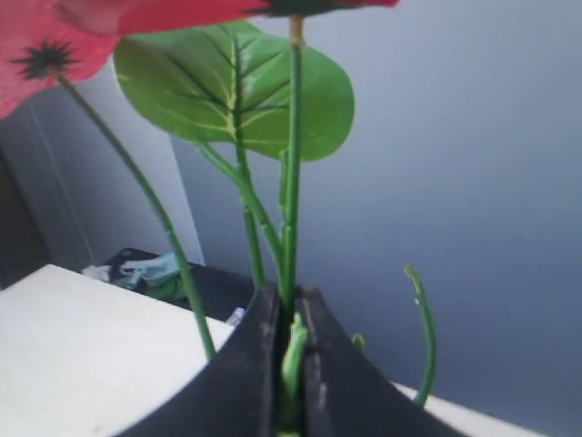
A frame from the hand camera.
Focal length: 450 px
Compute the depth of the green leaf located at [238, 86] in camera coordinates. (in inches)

Maybe 5.2 in.

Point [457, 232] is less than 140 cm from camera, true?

Yes

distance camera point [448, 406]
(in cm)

Close to 49.0 cm.

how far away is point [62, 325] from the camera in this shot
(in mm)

Looks like 722 mm.

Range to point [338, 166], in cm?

About 78.2 cm from the camera.

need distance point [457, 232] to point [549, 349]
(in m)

~0.217 m

